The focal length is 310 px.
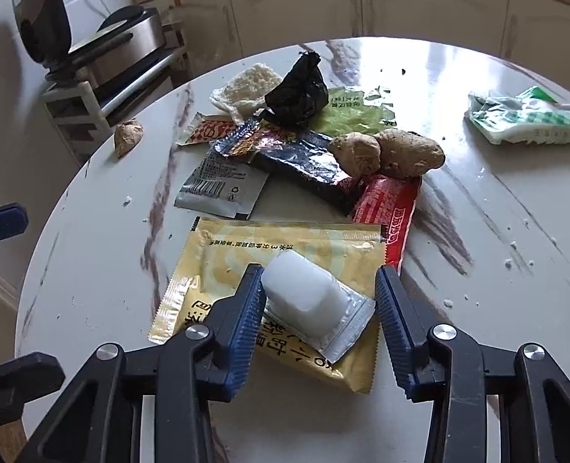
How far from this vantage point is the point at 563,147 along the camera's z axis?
159mm

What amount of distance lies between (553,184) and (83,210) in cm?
33.4

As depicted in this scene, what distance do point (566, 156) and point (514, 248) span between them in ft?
0.37

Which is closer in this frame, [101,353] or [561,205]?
[101,353]

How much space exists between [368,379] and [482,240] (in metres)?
0.09

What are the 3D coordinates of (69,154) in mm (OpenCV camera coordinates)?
(-705, -219, 797)

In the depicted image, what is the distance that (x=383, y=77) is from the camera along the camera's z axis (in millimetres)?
246

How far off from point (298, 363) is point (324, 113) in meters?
0.17

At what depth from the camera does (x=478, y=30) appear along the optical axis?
22.22 inches

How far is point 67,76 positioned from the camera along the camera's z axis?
1.815ft

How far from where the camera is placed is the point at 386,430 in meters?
0.10

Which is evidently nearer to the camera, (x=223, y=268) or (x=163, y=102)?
(x=223, y=268)

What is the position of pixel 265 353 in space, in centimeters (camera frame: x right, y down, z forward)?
(-0.8, 4.7, 11.2)

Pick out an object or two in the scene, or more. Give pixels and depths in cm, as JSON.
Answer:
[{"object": "white plastic cup", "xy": [303, 286], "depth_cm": 10.6}, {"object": "yellow packet", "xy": [270, 244], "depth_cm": 13.9}, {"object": "round marble table", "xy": [546, 324], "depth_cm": 10.0}]

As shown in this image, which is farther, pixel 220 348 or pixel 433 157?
pixel 433 157

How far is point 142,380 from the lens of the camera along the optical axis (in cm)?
7.0

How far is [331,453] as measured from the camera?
0.09 metres

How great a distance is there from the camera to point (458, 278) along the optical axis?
0.411 feet
